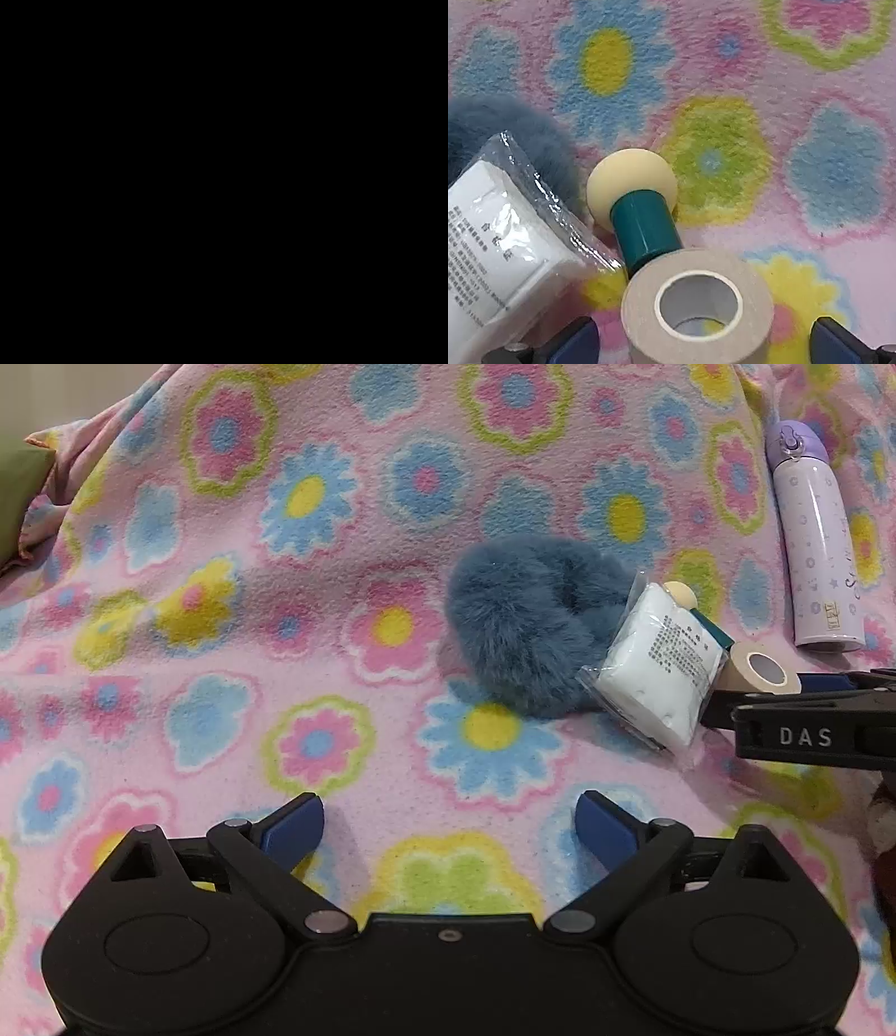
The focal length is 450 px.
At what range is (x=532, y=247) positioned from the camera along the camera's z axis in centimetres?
13.5

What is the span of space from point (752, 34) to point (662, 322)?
0.124 meters

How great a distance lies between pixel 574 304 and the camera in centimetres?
16.9

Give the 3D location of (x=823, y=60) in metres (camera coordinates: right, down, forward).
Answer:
(0.063, -0.053, 0.181)

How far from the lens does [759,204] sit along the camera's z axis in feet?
0.633

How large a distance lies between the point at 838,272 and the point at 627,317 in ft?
0.287

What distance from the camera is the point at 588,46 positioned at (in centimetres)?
20.2

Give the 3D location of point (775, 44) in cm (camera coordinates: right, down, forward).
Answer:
(4.3, -5.9, 18.3)

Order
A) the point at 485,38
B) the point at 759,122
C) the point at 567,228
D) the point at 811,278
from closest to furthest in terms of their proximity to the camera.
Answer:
the point at 567,228 → the point at 811,278 → the point at 759,122 → the point at 485,38

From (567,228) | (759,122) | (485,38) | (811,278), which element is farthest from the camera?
(485,38)

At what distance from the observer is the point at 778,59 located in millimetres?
184

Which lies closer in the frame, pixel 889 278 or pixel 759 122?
pixel 889 278

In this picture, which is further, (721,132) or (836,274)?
(721,132)

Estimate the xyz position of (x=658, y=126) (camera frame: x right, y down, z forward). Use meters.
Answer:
(-0.006, -0.025, 0.200)

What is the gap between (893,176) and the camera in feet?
0.592

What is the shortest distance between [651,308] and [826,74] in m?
0.120

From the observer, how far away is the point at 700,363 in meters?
0.120

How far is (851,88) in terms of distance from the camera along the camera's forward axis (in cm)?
18.0

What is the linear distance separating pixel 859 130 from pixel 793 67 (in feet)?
0.128

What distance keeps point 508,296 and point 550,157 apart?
65 mm

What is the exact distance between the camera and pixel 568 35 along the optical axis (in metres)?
0.203

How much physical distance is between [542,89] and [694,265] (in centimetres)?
11.9

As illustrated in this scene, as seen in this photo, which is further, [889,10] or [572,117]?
[572,117]
